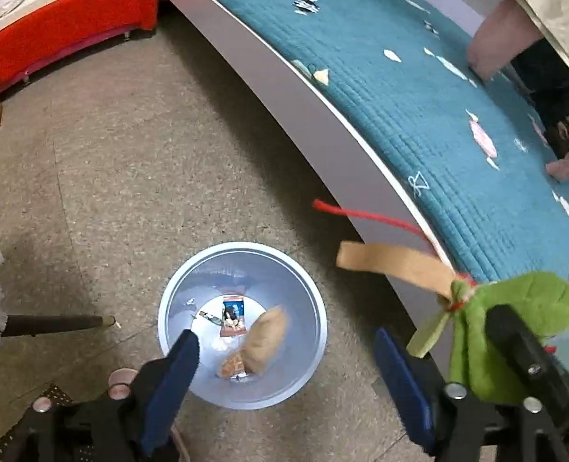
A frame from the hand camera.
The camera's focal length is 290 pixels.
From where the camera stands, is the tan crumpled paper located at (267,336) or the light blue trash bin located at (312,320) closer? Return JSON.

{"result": "light blue trash bin"}

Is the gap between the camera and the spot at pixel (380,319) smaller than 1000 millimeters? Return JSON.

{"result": true}

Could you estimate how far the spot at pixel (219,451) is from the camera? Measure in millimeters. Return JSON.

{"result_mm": 499}

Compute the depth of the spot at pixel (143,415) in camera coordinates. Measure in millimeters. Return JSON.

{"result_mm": 61}

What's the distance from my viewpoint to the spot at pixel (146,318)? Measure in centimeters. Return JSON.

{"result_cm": 58.9}

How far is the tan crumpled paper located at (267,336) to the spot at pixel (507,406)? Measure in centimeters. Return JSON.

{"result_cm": 54.5}

